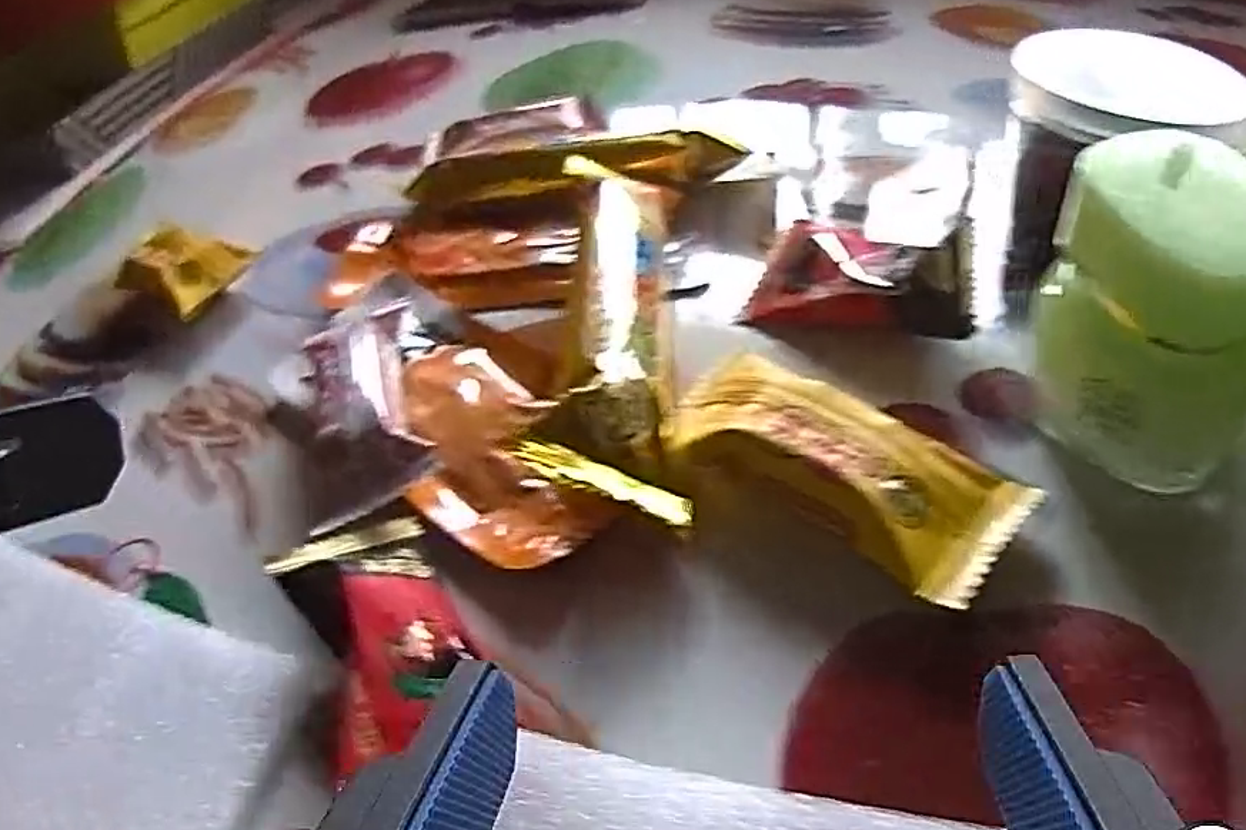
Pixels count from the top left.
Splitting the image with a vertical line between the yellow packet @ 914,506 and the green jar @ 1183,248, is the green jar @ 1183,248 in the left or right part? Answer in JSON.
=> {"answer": "right"}
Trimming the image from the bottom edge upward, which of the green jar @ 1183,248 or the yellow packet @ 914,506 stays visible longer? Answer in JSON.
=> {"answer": "the green jar"}
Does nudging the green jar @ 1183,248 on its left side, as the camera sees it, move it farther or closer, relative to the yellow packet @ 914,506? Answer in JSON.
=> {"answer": "farther"}
